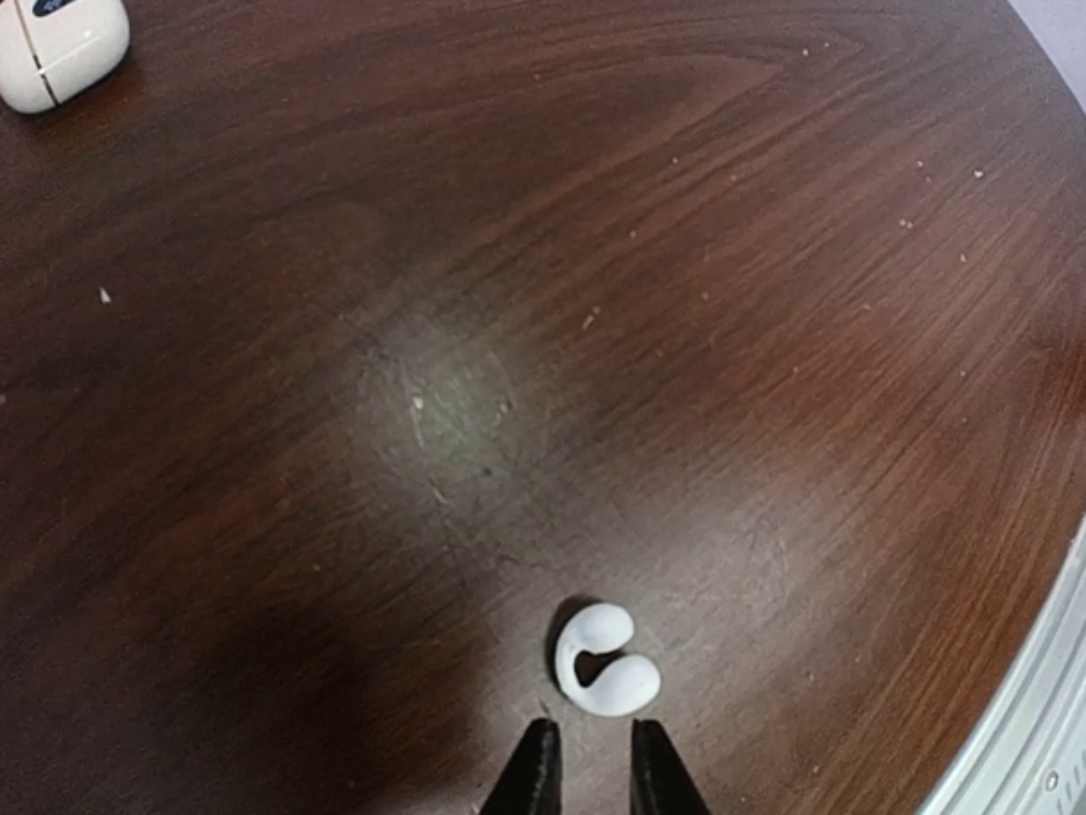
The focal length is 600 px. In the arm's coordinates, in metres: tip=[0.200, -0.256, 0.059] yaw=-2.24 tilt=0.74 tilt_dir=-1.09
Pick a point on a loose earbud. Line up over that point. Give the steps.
Loose earbud: at (605, 657)
Where the gripper would land: (526, 694)
Error right in the image ≈ 0.020 m
Error up in the image ≈ 0.009 m
Image right, in the arm's axes = (cos(yaw), sin(yaw)) = (cos(-2.24), sin(-2.24)) = (-0.620, -0.784)
Image up, in the arm's axes = (-sin(yaw), cos(yaw)) = (0.784, -0.620)
Move = error right · image right + error up · image up = 0.020 · (-0.620, -0.784) + 0.009 · (0.784, -0.620) = (-0.005, -0.021) m
Goal = tip + move = (0.200, -0.256) + (-0.005, -0.021) = (0.195, -0.277) m
Length of the move = √((-0.005)² + (-0.021)²) = 0.022 m
Lined up to begin with (within 0.02 m)? 0.022 ≥ 0.02, so no
